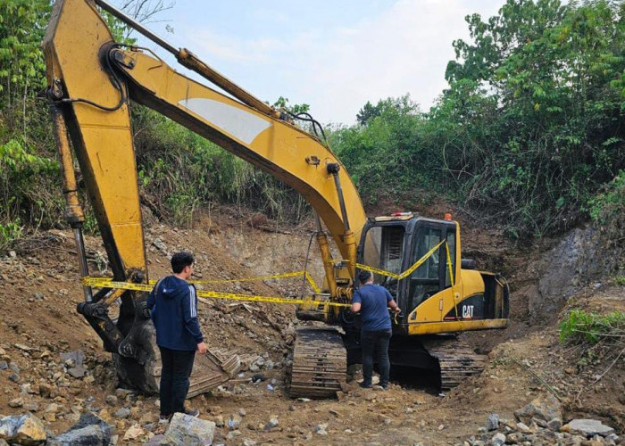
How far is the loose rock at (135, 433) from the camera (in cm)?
421.1
